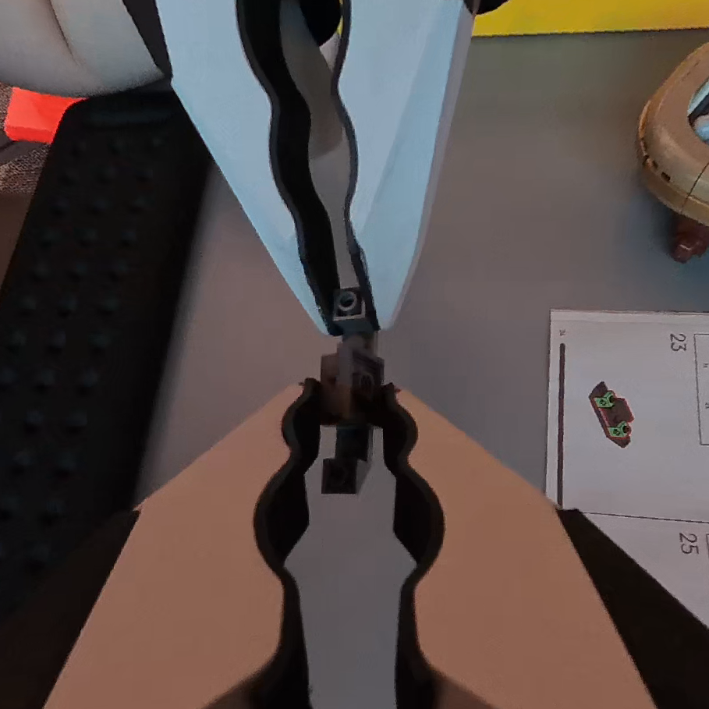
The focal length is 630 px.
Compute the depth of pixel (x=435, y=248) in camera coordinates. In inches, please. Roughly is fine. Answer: 13 in.
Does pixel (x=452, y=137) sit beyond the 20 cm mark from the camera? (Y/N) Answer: Y.
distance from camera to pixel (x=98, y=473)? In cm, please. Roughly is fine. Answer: 28 cm.
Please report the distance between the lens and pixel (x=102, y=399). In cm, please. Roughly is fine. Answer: 30 cm.
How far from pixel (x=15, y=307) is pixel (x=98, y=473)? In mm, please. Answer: 112 mm.
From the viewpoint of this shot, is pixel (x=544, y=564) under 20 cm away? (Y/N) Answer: Y.
